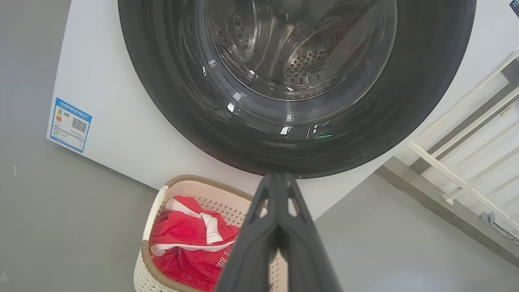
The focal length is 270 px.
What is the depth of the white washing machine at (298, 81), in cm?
48.4
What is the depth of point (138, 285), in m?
0.45
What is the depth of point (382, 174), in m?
1.66
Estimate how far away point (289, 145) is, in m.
0.50
